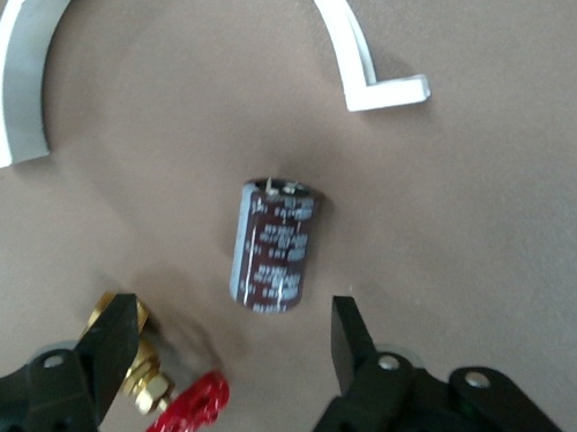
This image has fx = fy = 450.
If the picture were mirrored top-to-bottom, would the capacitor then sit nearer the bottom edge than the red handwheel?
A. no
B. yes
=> B.
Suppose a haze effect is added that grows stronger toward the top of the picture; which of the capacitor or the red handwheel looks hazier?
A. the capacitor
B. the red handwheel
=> A.
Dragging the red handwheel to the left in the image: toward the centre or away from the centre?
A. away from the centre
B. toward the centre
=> A.
